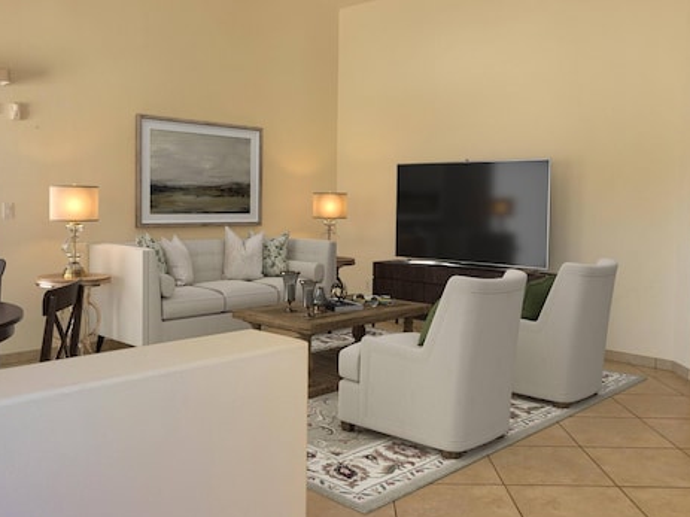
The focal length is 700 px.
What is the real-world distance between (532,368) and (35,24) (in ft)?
14.9

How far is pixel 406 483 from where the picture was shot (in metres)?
3.27

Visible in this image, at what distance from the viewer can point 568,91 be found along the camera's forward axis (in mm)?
6087

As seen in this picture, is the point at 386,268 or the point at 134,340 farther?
the point at 386,268

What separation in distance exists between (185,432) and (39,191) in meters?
4.14

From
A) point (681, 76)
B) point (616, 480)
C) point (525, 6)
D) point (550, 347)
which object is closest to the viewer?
point (616, 480)

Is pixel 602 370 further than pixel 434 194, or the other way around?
pixel 434 194

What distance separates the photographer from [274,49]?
727cm

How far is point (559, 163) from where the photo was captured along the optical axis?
6.17m

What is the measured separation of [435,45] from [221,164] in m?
2.48

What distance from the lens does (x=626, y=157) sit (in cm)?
576

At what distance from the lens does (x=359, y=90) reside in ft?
25.5

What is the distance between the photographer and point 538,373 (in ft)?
14.9

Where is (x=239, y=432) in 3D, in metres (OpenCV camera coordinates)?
(-0.34, 0.56, 2.27)

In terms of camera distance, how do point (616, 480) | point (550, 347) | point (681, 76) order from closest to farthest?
1. point (616, 480)
2. point (550, 347)
3. point (681, 76)

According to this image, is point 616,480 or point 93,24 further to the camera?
point 93,24

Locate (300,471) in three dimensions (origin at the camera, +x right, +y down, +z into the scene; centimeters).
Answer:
(-16, 74, 250)

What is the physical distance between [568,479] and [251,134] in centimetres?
486

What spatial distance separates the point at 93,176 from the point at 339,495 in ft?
13.0

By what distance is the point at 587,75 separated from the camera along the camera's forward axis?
5.95 metres

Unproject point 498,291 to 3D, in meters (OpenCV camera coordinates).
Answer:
(0.75, 0.16, 3.44)

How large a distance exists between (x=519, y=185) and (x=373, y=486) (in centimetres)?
366

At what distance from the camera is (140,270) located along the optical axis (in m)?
5.38
